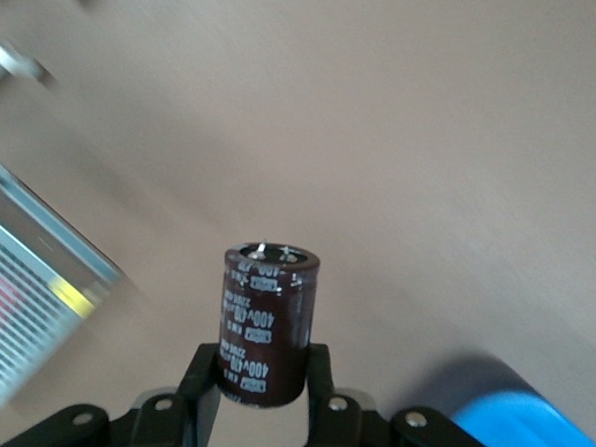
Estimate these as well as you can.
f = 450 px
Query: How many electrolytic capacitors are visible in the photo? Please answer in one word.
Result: One
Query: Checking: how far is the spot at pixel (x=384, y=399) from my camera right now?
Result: approx. 29.8 centimeters
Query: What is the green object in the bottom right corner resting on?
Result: That object is blue, not green.
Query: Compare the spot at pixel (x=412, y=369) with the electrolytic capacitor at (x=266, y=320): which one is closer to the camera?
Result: the electrolytic capacitor at (x=266, y=320)
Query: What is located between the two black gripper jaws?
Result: A dark brown cylindrical capacitor
